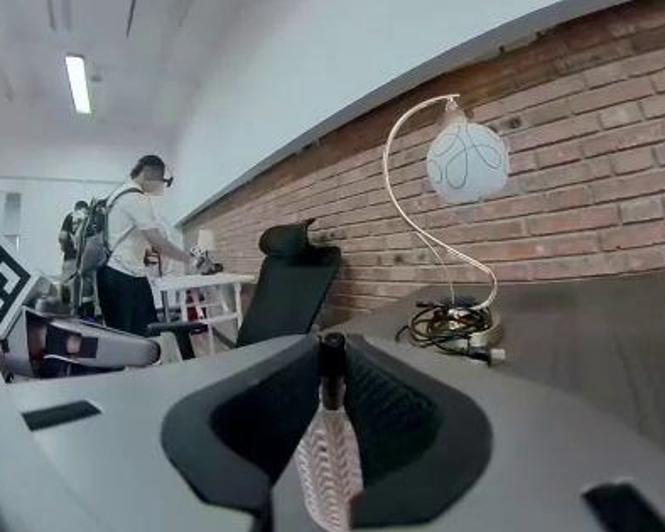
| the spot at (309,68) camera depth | 94.1 centimeters |
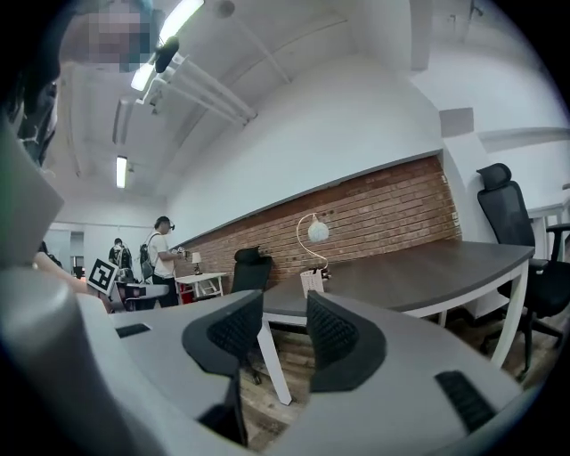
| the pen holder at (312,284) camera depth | 50.0 centimeters |
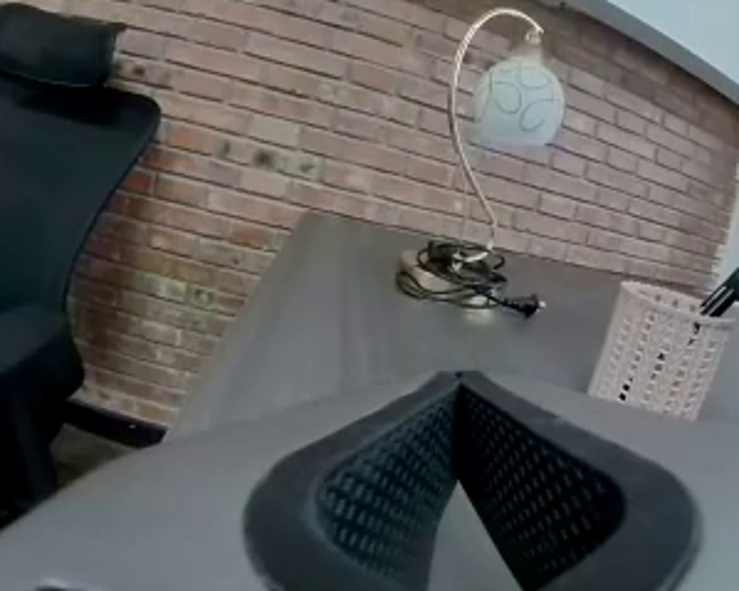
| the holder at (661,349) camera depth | 20.4 centimeters |
